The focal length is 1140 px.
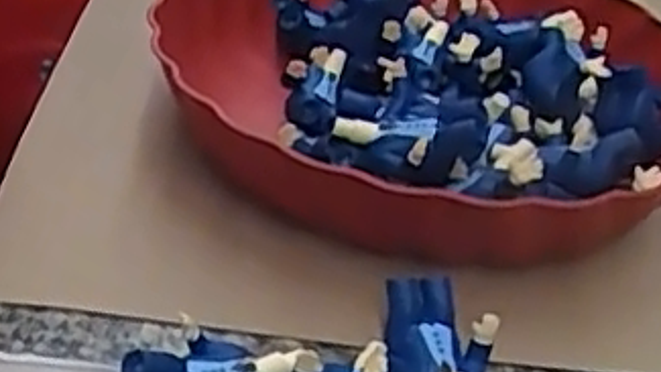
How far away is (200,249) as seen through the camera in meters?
0.452

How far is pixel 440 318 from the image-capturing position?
1.268ft

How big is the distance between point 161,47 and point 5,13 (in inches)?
32.41

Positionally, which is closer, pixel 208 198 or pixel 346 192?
pixel 346 192

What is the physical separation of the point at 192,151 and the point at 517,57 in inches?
6.35

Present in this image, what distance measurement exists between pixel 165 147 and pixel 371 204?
116 mm

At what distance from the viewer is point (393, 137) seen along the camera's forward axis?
0.436m

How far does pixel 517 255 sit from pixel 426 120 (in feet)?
0.201

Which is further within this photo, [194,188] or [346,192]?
[194,188]

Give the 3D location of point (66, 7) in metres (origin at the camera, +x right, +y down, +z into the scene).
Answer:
(-0.278, -0.188, 1.182)

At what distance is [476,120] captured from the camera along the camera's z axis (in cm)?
43.2

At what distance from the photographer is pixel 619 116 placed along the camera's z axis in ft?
1.514

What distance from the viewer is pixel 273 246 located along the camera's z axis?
446 mm

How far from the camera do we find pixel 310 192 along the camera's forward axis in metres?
0.418

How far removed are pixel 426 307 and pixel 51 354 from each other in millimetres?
126

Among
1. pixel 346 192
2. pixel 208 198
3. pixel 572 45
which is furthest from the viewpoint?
pixel 572 45

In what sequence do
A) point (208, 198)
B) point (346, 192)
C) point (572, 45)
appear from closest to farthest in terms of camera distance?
point (346, 192) < point (208, 198) < point (572, 45)

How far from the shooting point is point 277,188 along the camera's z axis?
429 millimetres

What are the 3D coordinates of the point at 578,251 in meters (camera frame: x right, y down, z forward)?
(0.094, 0.025, 0.438)

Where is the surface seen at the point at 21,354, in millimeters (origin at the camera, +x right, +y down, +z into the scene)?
(-101, 55, 368)

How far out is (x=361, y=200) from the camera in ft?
1.339

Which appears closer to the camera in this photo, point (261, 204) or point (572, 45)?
point (261, 204)

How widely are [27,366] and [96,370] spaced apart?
0.022 metres
